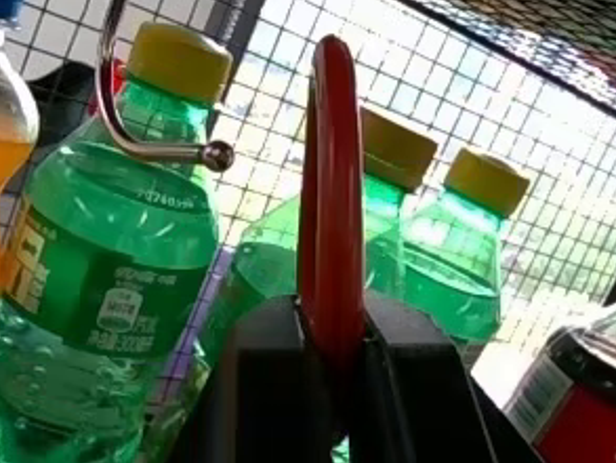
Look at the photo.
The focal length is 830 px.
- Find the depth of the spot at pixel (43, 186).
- Roughly 0.232 metres from the viewpoint.
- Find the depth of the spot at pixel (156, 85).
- Roughly 0.237 metres from the viewpoint.
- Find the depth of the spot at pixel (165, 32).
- Roughly 0.236 metres from the viewpoint.
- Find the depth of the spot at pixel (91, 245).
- Roughly 0.228 metres from the viewpoint.
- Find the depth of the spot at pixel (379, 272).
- Roughly 0.296 metres from the viewpoint.
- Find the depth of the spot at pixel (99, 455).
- Roughly 0.257 metres from the viewpoint.
